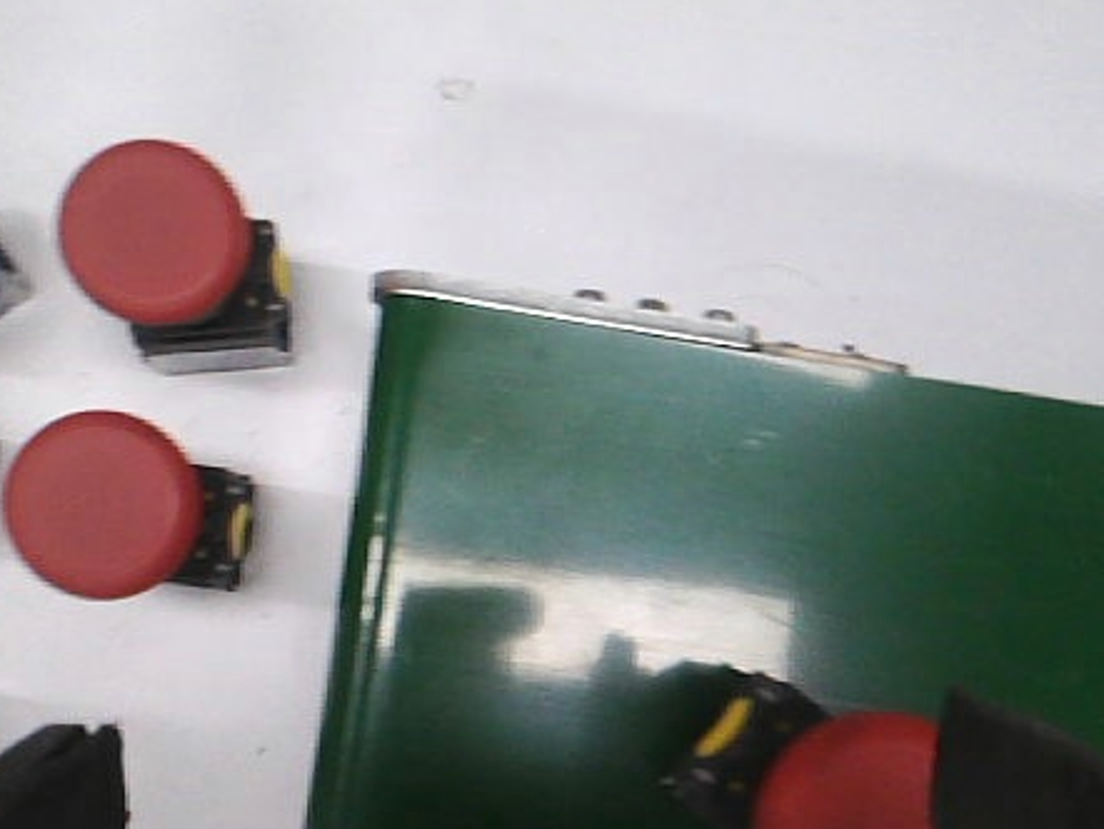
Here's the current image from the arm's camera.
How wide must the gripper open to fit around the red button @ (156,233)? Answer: About 1.5 in.
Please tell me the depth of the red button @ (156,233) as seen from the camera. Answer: About 9.7 in from the camera.
